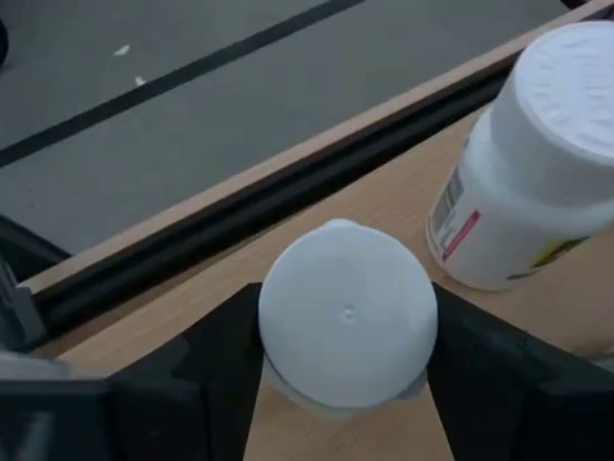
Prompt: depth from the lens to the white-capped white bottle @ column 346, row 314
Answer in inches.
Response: The depth is 3.4 inches.

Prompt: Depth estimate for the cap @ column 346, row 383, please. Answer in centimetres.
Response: Around 8.4 centimetres.

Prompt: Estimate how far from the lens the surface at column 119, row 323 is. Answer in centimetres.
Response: It's roughly 17.6 centimetres from the lens.

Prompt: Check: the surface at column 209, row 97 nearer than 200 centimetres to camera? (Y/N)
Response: Y

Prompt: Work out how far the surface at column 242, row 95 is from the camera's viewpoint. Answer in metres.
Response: Maybe 1.336 metres.

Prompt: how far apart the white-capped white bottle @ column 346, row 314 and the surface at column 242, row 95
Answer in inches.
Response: 53.0 inches or so.

